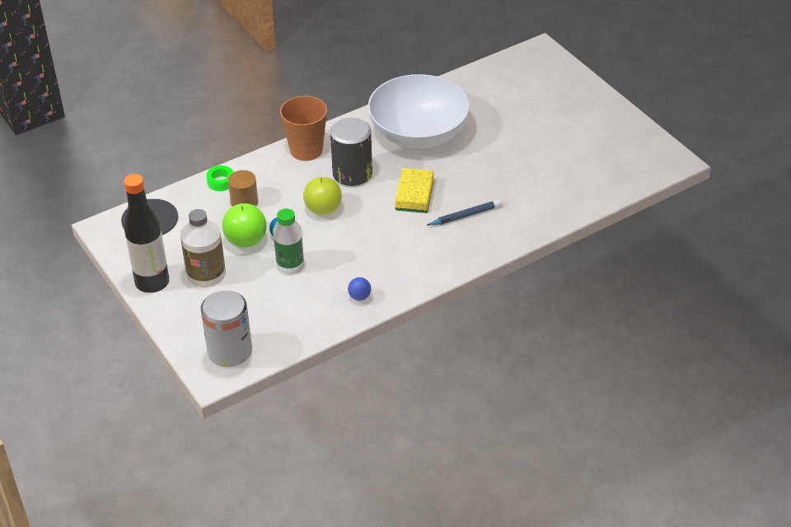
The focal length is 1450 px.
(1) Which is at less depth: the surface at column 88, row 264 or the can at column 351, row 151? Tell me briefly.
Solution: The can at column 351, row 151 is closer.
(2) Which is at less depth: the bottle at column 203, row 250 or the surface at column 226, row 84? Tell me briefly.
Solution: The bottle at column 203, row 250 is closer.
(3) Which is at less depth: the surface at column 192, row 521 or the surface at column 215, row 301? Tell me briefly.
Solution: The surface at column 215, row 301 is closer.
